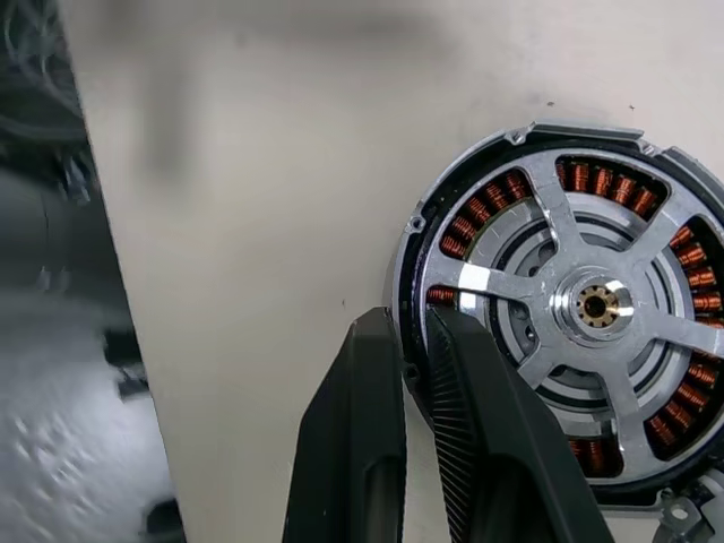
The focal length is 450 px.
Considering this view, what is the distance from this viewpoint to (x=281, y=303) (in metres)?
0.125

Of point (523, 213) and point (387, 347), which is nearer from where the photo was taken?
point (387, 347)

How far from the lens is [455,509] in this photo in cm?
6.7

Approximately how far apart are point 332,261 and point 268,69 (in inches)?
2.61

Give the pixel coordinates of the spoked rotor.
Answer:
(595, 302)

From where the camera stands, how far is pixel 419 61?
148 millimetres

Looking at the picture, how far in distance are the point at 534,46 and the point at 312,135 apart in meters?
0.087

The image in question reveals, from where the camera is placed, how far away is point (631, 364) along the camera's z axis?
109 mm

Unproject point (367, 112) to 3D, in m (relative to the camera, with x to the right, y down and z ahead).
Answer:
(0.003, -0.050, 0.141)

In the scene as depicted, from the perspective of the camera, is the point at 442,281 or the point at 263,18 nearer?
the point at 442,281

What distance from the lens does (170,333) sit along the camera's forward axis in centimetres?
12.2

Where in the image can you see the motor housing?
(454, 225)

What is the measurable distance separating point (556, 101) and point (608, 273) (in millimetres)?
73

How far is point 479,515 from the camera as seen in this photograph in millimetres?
61

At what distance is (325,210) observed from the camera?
132 millimetres

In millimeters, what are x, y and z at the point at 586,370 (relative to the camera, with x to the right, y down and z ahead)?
(55, 24, 107)

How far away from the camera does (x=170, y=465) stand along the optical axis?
0.379 feet

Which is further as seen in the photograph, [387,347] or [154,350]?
[154,350]
